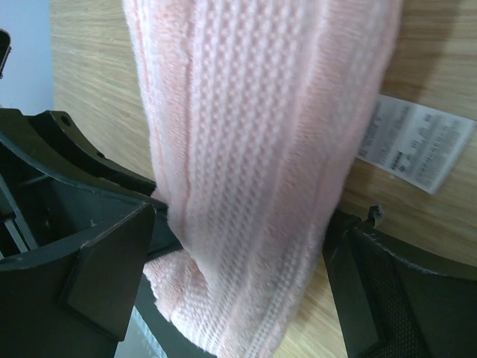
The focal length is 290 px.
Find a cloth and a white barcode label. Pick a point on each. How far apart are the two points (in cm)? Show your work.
Cloth: pixel (258, 89), depth: about 10.4 cm
White barcode label: pixel (414, 141), depth: about 11.6 cm
Offset across the image: about 6.6 cm
Depth offset = 11.6 - 10.4 = 1.2 cm
Total distance = sqrt(offset across the image^2 + depth offset^2) = sqrt(6.6^2 + 1.2^2) = 6.7 cm
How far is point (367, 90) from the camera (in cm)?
10.6
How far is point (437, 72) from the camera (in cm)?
10.8
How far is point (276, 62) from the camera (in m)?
0.100
